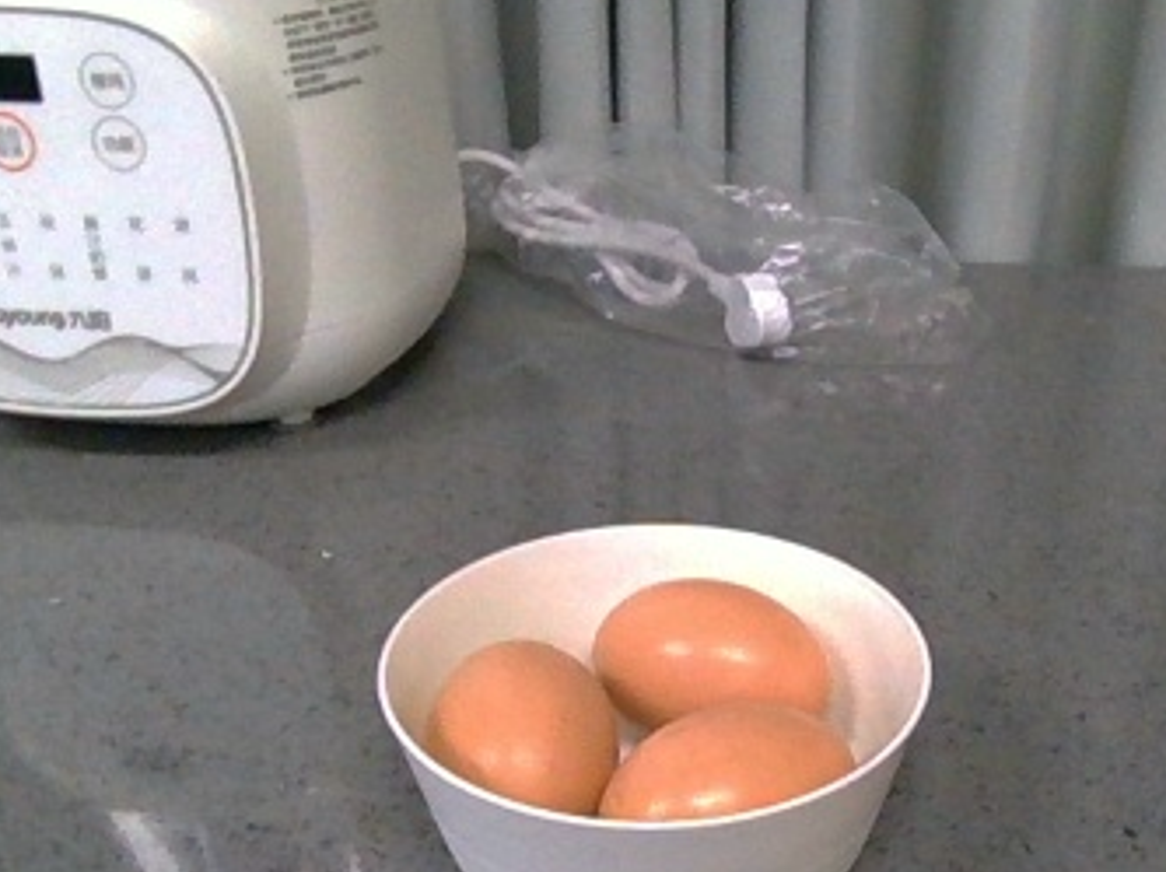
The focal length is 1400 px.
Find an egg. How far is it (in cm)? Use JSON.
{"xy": [519, 719], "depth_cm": 29.3}
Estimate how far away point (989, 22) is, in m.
0.665
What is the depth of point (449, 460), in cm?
50.2
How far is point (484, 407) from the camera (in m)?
0.544
